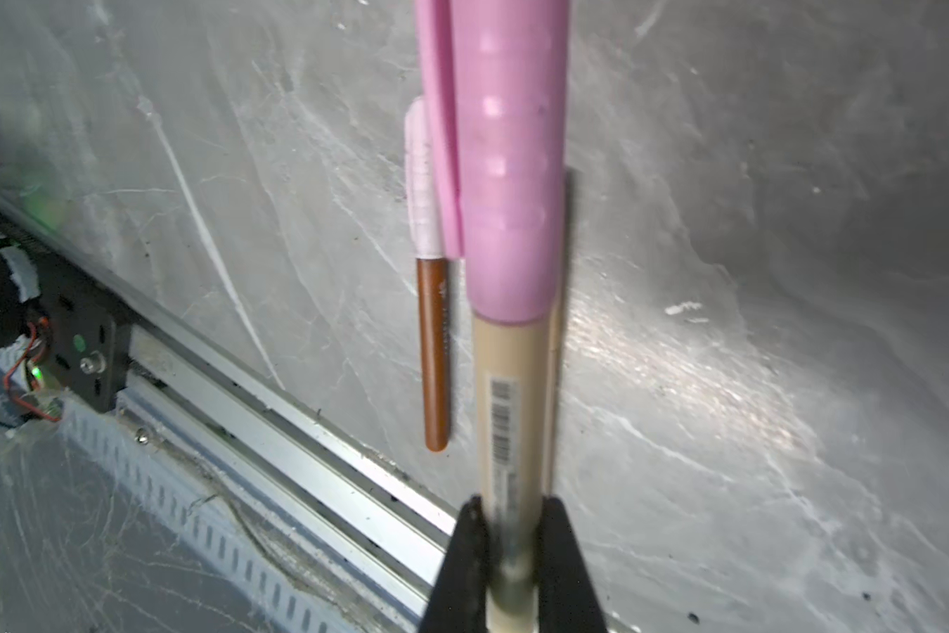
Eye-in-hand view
> Give the two-axis move, ignoring depth, that centers the gripper on the beige pen located at (514, 403). [mm] Answer in JSON. Count left and up as positive.
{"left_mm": -2, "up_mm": 37}
